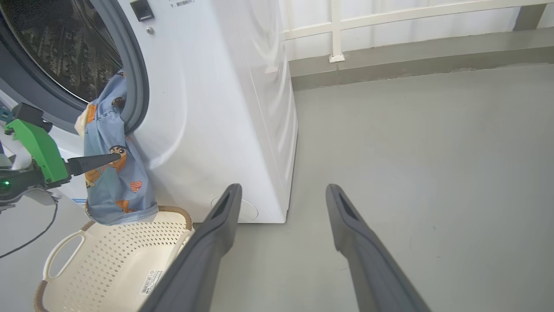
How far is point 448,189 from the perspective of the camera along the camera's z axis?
1.585 feet

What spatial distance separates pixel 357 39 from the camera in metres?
0.991

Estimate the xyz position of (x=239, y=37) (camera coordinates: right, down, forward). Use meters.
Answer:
(-0.049, -0.153, 0.277)

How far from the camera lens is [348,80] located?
0.939 m

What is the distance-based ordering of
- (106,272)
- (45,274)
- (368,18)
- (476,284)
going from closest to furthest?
1. (476,284)
2. (45,274)
3. (106,272)
4. (368,18)

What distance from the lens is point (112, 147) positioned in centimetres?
35.8

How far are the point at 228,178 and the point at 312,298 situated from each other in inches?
10.63

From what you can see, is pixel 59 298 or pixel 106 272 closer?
pixel 59 298

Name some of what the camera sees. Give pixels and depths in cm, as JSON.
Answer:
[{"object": "grey gasket", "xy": [130, 78], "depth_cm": 30.5}, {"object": "washing machine", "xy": [217, 108], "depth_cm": 30.2}, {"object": "basket", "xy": [108, 253], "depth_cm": 50.2}]

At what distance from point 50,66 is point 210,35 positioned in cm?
46.3

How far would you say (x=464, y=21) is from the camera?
2.927ft

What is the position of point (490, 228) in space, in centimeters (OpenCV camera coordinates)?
(42.3, 14.5, 40.0)

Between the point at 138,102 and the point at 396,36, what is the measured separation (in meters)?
1.102

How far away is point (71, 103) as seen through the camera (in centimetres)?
43.7

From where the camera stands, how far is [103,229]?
488 millimetres

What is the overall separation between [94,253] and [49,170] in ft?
1.094

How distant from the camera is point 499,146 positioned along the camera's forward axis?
0.533 metres

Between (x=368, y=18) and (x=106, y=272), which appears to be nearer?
(x=106, y=272)
